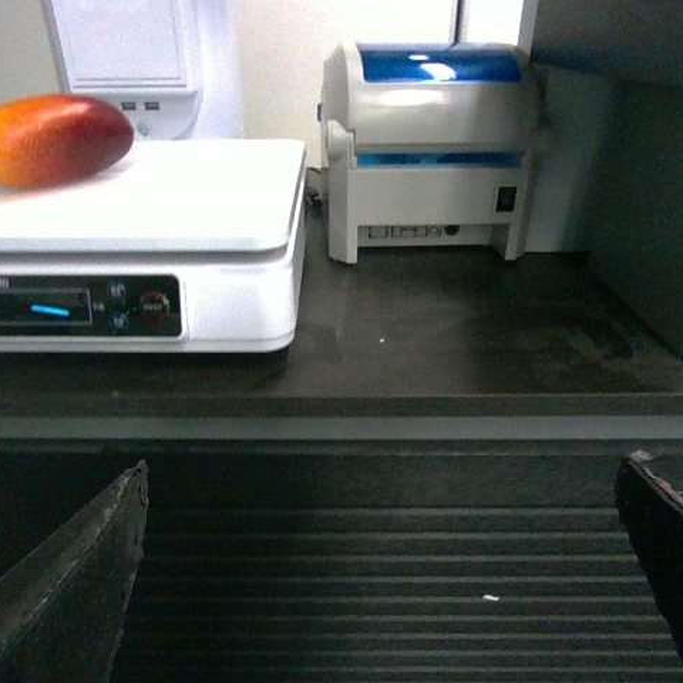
Operator: Is the mango at x=43, y=140 rightward of where the gripper currently is?
Robot: no
Operator: How far forward along the gripper's axis does the mango at x=43, y=140 sit relative to the gripper's fingertips? Tell me briefly.
Robot: Looks like 31.3 centimeters.
Operator: How much left-right adjustment before the fingers are lined up with the white-and-blue printer at x=429, y=150? Tell me briefly.
Robot: 7.0 centimeters to the right or so.
Operator: Give the along-axis distance from the fingertip plane to the white-and-blue printer at x=429, y=150. Tell me briefly.
Robot: 40.4 centimeters in the pointing direction.
